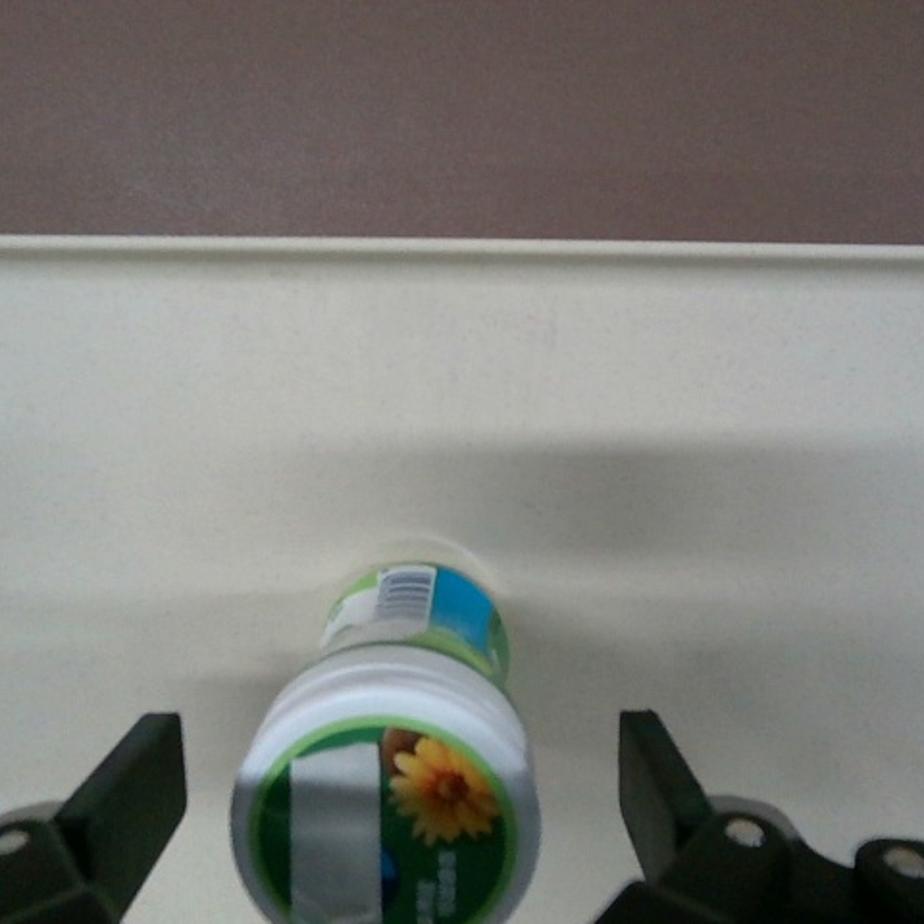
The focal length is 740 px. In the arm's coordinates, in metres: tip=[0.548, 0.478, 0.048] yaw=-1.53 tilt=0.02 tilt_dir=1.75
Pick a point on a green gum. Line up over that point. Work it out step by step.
Green gum: pixel (389, 770)
Spot straight below the gripper: (405, 717)
Error right in the image ≈ 0.000 m
Error up in the image ≈ 0.006 m (measured parallel to the ground, though from here the point appears below the landing spot)
Image right, in the arm's axes = (cos(yaw), sin(yaw)) = (cos(-1.53), sin(-1.53)) = (0.041, -0.999)
Image up, in the arm's axes = (-sin(yaw), cos(yaw)) = (0.999, 0.041)
Move = error right × image right + error up × image up = 0.000 × (0.041, -0.999) + 0.006 × (0.999, 0.041) = (0.006, 0.000) m
Target = tip + move = (0.548, 0.478) + (0.006, 0.000) = (0.554, 0.478) m
Distance to move = √(0.006² + 0.000²) = 0.006 m
Lined up to begin with (within 0.02 m)? 0.006 < 0.02, so yes
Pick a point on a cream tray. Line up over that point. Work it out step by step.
Cream tray: pixel (751, 422)
Spot straight below the gripper: (405, 717)
Error right in the image ≈ 0.090 m
Error up in the image ≈ 0.056 m
Image right, in the arm's axes = (cos(yaw), sin(yaw)) = (cos(-1.53), sin(-1.53)) = (0.041, -0.999)
Image up, in the arm's axes = (-sin(yaw), cos(yaw)) = (0.999, 0.041)
Move = error right × image right + error up × image up = 0.090 × (0.041, -0.999) + 0.056 × (0.999, 0.041) = (0.060, -0.088) m
Target = tip + move = (0.548, 0.478) + (0.060, -0.088) = (0.608, 0.390) m
Distance to move = √(0.060² + (-0.088)²) = 0.107 m
Lined up to begin with (within 0.02 m)? 0.107 ≥ 0.02, so no
